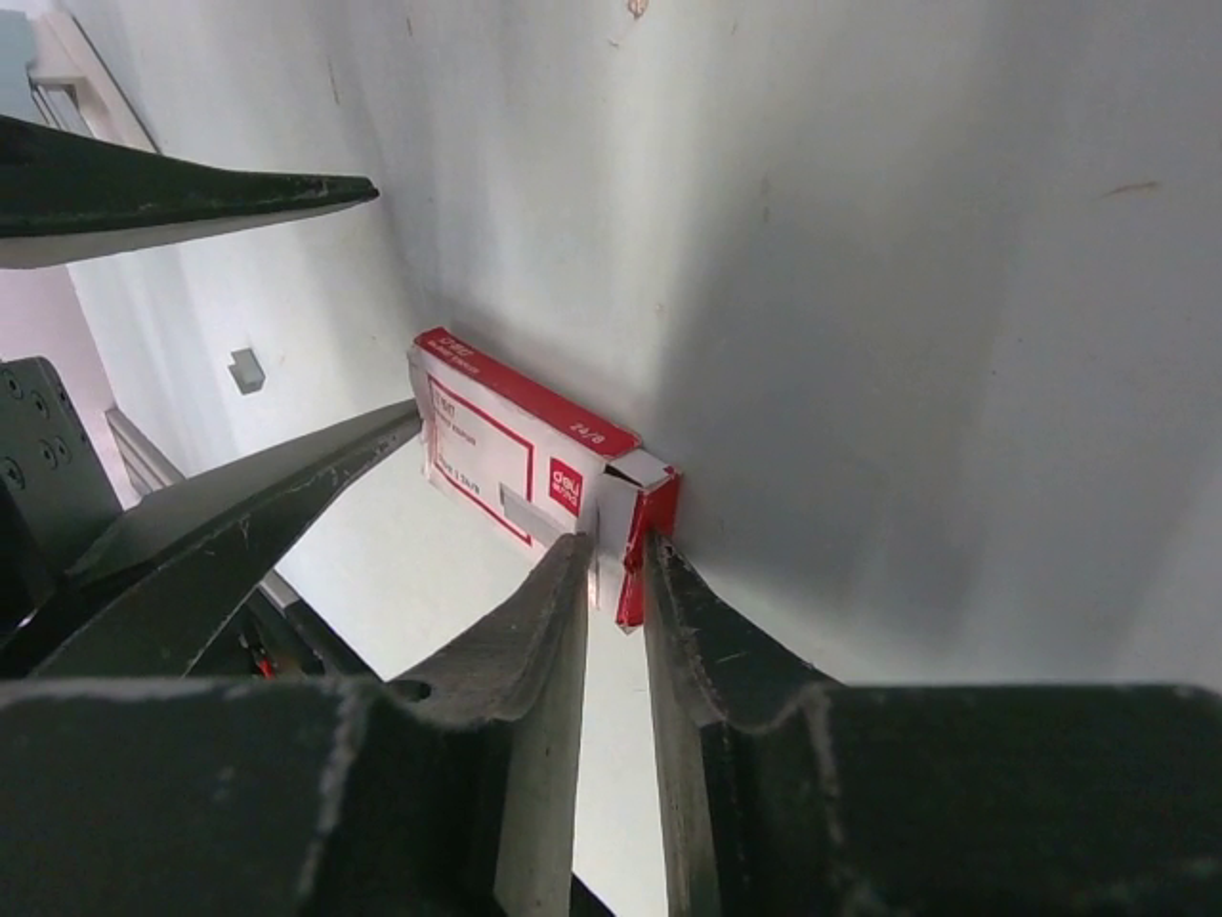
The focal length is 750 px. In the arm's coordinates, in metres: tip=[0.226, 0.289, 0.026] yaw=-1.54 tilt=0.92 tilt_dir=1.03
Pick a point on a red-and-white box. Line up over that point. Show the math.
Red-and-white box: at (548, 469)
Where the gripper would land: (634, 537)
Offset right in the picture: about -0.011 m
Offset up in the picture: about 0.015 m
Picture right, in the arm's axes = (cos(yaw), sin(yaw)) = (cos(-1.54), sin(-1.54)) = (0.031, -1.000)
Picture up, in the arm's axes = (-sin(yaw), cos(yaw)) = (1.000, 0.031)
Move = offset right * picture right + offset up * picture up = -0.011 * (0.031, -1.000) + 0.015 * (1.000, 0.031) = (0.015, 0.011) m
Goal = tip + move = (0.226, 0.289) + (0.015, 0.011) = (0.241, 0.300) m
Length of the move = sqrt(0.015^2 + 0.011^2) = 0.019 m
Lined up before the move (within 0.02 m)? 0.019 < 0.02, so yes
